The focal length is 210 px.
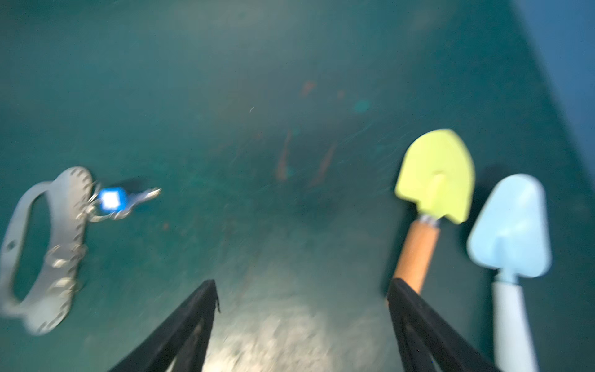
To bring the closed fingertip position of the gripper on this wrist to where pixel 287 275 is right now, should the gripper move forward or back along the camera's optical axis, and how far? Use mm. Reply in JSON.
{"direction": "forward", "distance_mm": 115}

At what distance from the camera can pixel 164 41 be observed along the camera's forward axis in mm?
276

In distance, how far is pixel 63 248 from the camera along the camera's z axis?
21.6cm

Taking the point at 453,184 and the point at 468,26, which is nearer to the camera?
the point at 453,184

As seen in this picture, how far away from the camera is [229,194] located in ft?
0.750

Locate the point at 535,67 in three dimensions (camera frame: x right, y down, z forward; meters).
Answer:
(0.301, -0.121, 0.265)

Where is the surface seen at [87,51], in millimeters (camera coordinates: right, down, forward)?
(-278, -144, 273)

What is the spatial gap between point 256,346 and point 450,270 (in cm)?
20.0

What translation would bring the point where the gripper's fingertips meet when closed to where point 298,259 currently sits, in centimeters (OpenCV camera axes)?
(0.0, 3.5, 11.8)

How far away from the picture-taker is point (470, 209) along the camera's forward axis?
223 millimetres

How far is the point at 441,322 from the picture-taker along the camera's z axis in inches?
2.71

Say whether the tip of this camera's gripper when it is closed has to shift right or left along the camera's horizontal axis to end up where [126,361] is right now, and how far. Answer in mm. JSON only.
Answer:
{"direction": "left", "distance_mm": 46}

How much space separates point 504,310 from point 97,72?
50.5cm

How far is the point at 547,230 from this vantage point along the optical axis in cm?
21.9

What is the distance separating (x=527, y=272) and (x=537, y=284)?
2.4 cm

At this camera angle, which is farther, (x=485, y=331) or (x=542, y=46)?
(x=542, y=46)

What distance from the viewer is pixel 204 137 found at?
9.62 inches

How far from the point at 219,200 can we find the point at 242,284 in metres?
0.084

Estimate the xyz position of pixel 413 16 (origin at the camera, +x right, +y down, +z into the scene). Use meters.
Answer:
(0.155, -0.195, 0.284)

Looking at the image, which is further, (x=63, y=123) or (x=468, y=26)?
(x=468, y=26)

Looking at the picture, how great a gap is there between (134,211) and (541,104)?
486 mm

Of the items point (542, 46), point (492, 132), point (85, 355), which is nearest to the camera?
point (85, 355)

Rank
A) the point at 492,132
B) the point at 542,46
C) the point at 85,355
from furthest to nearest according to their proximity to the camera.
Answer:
the point at 542,46 → the point at 492,132 → the point at 85,355

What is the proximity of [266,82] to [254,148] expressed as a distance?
83 mm

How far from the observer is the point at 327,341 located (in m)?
0.196

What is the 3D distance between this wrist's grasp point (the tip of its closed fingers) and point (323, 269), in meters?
0.127

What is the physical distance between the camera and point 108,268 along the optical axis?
0.212 metres
